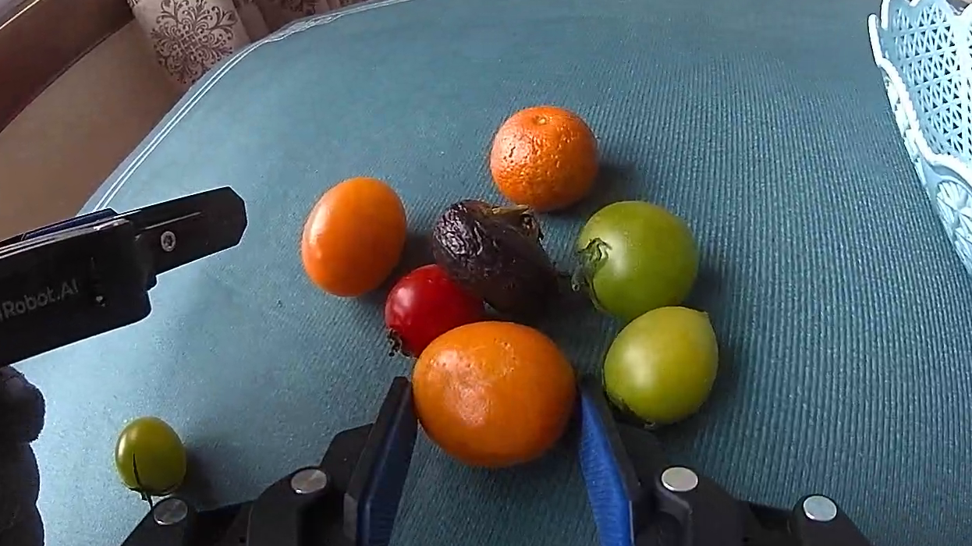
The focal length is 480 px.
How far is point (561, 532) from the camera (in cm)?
10.7
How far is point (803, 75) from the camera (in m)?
0.199
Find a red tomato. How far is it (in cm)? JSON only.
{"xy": [427, 303], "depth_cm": 13.3}
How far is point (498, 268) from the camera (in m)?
0.125
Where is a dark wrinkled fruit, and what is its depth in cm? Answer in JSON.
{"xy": [487, 249], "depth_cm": 12.6}
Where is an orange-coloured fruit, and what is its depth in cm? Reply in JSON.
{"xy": [491, 387], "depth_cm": 10.4}
